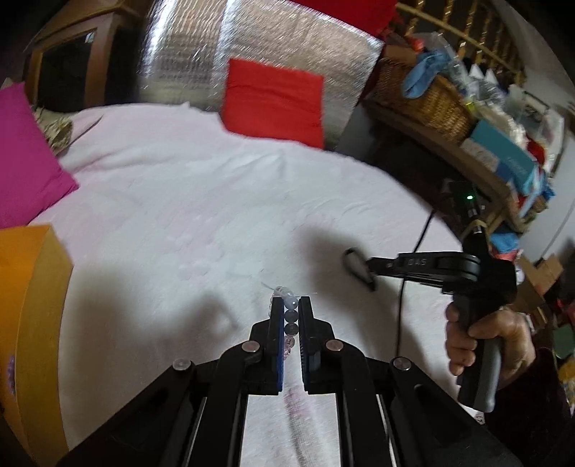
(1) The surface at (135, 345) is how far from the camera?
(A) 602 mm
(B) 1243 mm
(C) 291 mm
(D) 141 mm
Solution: D
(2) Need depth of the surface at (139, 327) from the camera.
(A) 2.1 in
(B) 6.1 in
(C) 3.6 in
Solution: B
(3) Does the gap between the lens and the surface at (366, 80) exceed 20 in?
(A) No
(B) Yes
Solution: B
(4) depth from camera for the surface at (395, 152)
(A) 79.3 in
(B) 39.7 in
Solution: B
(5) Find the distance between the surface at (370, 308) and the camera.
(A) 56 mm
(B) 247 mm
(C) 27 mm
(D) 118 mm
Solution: B
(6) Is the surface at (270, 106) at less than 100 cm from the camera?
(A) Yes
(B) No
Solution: A
